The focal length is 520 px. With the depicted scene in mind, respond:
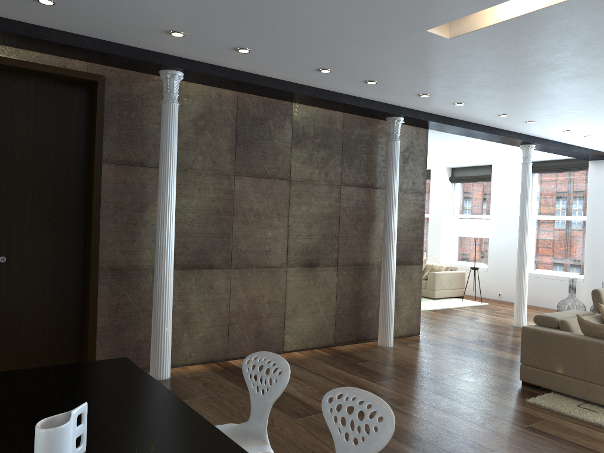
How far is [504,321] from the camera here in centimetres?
874

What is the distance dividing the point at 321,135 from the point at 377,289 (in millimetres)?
2157

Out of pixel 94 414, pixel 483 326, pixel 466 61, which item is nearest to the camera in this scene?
pixel 94 414

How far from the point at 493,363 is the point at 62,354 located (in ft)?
15.1

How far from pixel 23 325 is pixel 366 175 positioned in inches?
165

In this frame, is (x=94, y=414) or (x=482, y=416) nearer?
(x=94, y=414)

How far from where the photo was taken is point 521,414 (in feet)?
14.3

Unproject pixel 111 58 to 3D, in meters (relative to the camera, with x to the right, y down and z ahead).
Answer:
(-1.67, -1.47, 4.58)

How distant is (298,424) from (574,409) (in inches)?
95.6

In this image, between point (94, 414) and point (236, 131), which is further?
point (236, 131)

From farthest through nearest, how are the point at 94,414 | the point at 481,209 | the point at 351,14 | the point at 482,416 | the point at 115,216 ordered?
1. the point at 481,209
2. the point at 115,216
3. the point at 482,416
4. the point at 351,14
5. the point at 94,414

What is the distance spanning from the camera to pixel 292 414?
13.7 feet

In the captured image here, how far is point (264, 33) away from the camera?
4111 mm

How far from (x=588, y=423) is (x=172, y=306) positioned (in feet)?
12.6

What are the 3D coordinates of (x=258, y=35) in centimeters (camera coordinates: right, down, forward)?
(-35, -152, 416)

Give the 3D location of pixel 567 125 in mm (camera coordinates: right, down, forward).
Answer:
(3624, -1382, 7149)

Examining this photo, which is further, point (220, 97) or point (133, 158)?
point (220, 97)

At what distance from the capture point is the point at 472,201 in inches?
487

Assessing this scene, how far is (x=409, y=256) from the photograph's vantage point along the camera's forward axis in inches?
283

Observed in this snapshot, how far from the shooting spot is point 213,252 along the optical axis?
5513mm

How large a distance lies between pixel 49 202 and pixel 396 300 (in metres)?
4.44

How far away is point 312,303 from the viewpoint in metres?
6.27

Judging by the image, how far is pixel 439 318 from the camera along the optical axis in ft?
28.8
